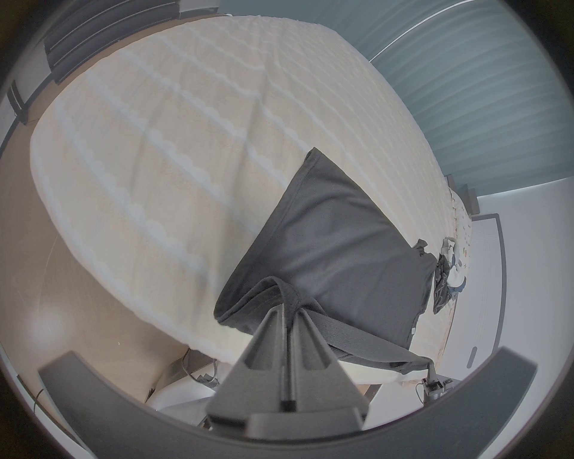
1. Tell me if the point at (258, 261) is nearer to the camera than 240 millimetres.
yes
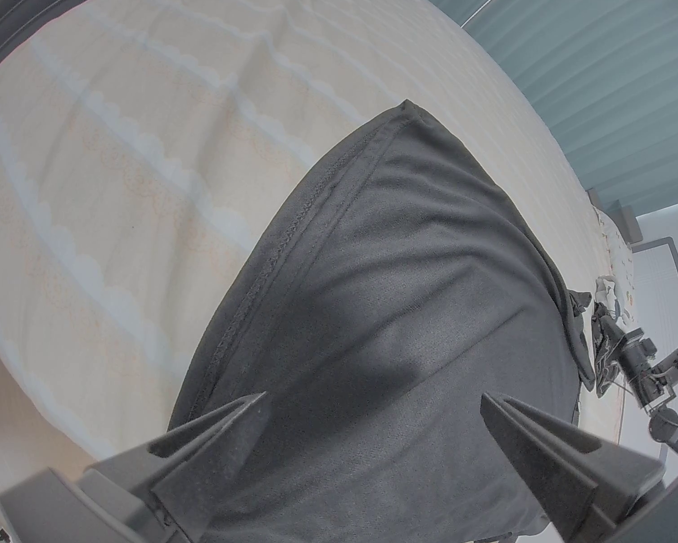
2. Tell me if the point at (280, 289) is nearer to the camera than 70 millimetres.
no
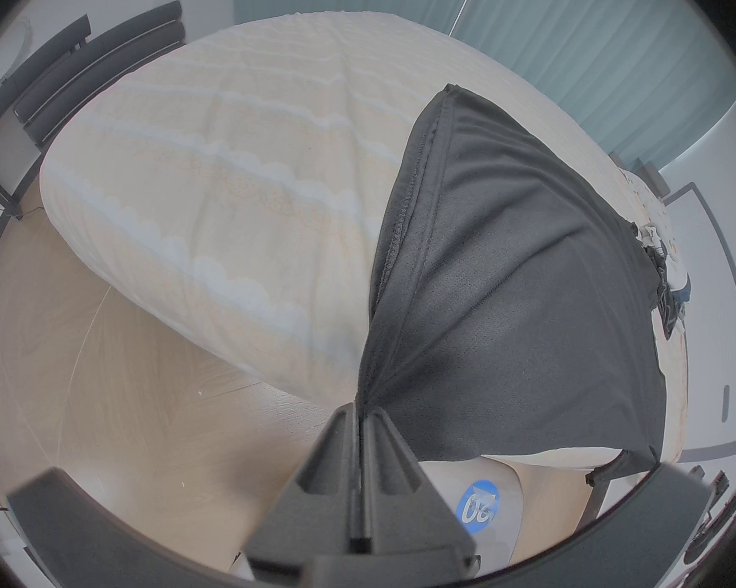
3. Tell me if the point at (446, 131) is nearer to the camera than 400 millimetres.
yes
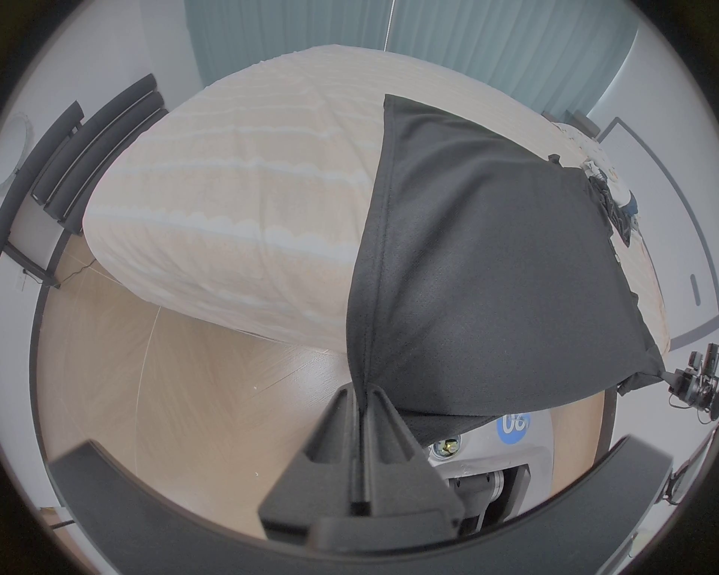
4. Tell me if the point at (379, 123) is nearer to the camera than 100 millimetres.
no
